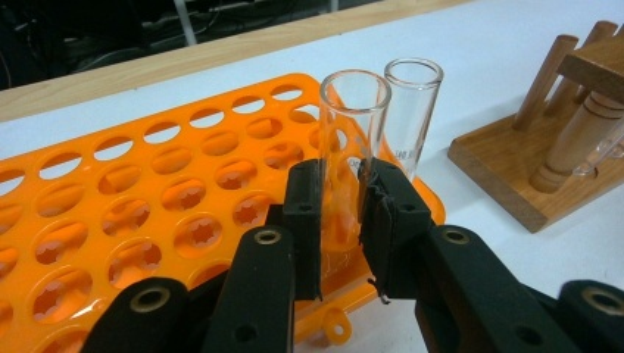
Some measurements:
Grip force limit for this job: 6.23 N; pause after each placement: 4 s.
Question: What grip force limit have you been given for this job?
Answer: 6.23 N

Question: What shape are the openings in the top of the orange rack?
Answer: Round

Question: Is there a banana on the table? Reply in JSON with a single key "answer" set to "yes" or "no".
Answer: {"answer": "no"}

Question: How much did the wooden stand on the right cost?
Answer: Can't tell from the photo

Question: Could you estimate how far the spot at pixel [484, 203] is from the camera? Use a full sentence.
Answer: The spot at pixel [484, 203] is at a depth of 181 millimetres.

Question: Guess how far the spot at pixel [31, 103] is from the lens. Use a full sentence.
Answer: The distance from the camera to the spot at pixel [31, 103] is 291 millimetres.

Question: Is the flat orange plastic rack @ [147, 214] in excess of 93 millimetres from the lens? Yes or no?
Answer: yes

